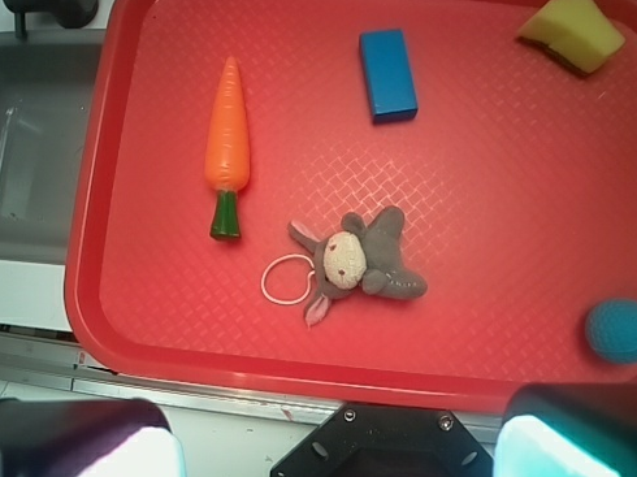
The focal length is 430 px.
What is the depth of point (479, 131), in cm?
29.0
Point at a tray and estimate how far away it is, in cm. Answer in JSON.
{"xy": [377, 363], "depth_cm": 27.6}
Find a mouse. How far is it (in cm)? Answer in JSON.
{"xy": [355, 260], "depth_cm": 24.1}
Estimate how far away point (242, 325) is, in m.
0.281
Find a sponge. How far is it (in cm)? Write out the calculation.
Position in the image: (570, 30)
Edges: (543, 5), (600, 67)
Apparent size = sqrt((600 - 543)^2 + (67 - 5)^2) = 84 px
Physical size: about 5.6 cm
Depth = focal length * physical size / apparent size = 430 * 5.6 / 84 = 28.7 cm
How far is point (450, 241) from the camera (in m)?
0.283
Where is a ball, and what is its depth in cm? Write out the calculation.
Position in the image: (622, 332)
Edges: (622, 299), (622, 363)
Apparent size = 363 - 299 = 64 px
Physical size: about 3.8 cm
Depth = focal length * physical size / apparent size = 430 * 3.8 / 64 = 25.5 cm
